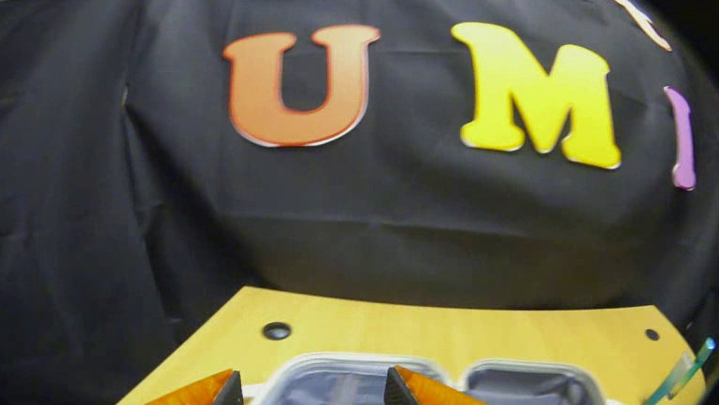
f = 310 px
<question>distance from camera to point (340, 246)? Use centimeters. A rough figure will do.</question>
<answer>Around 53 cm.</answer>
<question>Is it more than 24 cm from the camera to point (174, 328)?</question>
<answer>Yes</answer>
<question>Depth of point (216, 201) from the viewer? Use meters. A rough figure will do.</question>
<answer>The camera is 0.53 m from point (216, 201).</answer>
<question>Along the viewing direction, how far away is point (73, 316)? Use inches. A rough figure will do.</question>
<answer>Somewhere near 14 in.</answer>
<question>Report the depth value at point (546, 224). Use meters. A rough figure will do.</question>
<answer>0.47 m, roughly.</answer>
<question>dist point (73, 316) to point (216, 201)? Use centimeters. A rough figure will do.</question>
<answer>Just about 45 cm.</answer>
